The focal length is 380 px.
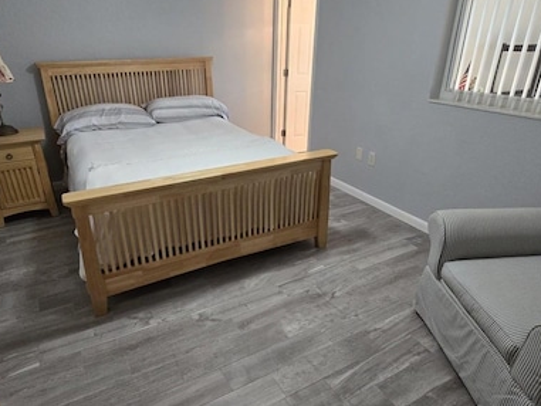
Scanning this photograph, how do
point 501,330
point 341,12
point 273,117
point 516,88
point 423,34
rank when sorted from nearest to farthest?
point 501,330 → point 516,88 → point 423,34 → point 341,12 → point 273,117

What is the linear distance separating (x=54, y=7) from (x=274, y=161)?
2483 millimetres

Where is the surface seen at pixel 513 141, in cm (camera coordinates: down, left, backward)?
(-36, -145, -232)

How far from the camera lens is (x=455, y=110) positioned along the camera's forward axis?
2.62 m

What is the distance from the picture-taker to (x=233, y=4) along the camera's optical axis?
3996mm

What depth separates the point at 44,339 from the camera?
6.05 feet

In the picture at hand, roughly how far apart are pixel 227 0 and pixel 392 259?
3.07m

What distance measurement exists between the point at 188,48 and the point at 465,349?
357 cm

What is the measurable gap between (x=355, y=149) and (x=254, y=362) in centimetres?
233

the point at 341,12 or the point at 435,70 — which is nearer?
the point at 435,70

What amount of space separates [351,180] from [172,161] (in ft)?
6.18

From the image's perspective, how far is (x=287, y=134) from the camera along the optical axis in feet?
16.1

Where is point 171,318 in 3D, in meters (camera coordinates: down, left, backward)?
(0.63, 0.54, -2.01)

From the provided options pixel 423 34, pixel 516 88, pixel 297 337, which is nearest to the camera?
pixel 297 337

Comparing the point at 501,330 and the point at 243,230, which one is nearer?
the point at 501,330

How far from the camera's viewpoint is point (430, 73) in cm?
274

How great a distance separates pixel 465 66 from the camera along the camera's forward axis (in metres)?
2.61

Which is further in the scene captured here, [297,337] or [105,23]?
[105,23]

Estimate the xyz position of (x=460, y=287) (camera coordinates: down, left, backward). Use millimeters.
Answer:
(365, -810, -1627)

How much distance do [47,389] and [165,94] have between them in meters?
2.95

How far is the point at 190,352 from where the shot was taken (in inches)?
70.7

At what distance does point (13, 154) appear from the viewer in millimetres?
2843

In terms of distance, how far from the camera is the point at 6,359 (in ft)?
5.65
